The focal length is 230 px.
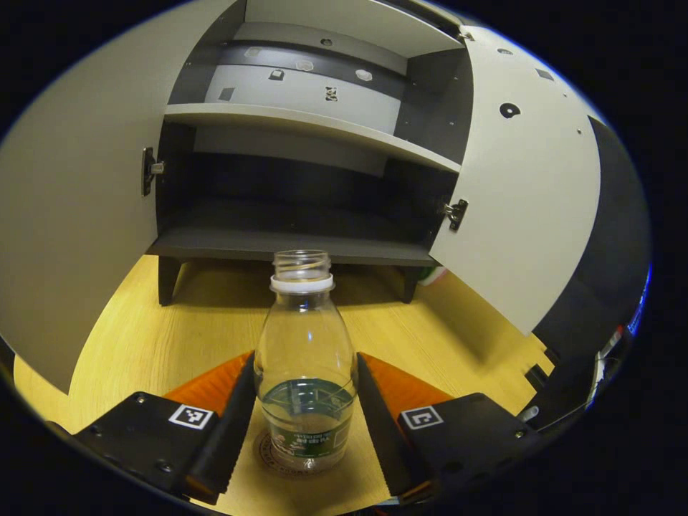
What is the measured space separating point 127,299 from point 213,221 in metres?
0.208

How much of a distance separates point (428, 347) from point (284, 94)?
65.9cm

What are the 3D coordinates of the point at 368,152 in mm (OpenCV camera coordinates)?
(69, -298, 518)

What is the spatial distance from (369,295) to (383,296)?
0.104ft

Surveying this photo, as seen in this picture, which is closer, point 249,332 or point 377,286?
point 249,332

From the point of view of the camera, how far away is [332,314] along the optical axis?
11.5 cm

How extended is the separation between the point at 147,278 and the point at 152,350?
0.176m

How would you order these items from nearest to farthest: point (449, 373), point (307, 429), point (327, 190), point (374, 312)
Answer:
point (307, 429)
point (449, 373)
point (374, 312)
point (327, 190)

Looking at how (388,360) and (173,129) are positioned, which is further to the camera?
(388,360)

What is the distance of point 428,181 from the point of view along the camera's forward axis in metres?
0.401

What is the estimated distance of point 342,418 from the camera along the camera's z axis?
98mm

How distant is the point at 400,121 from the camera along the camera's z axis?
0.501 metres

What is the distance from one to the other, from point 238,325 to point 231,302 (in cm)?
5.2

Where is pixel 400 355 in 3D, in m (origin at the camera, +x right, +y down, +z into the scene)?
(0.091, 0.165, 0.314)

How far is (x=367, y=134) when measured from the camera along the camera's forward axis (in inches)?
9.72

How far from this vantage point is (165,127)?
0.160 m

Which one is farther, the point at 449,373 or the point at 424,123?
the point at 424,123

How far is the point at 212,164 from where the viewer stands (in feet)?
1.325

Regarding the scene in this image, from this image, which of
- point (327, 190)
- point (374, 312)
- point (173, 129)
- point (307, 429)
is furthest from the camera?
point (327, 190)

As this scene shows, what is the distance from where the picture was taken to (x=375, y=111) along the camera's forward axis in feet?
1.577

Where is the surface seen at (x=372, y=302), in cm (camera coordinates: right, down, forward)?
(5.5, 9.3, 42.3)

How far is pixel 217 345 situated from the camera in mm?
239

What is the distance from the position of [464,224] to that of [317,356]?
1.062 feet
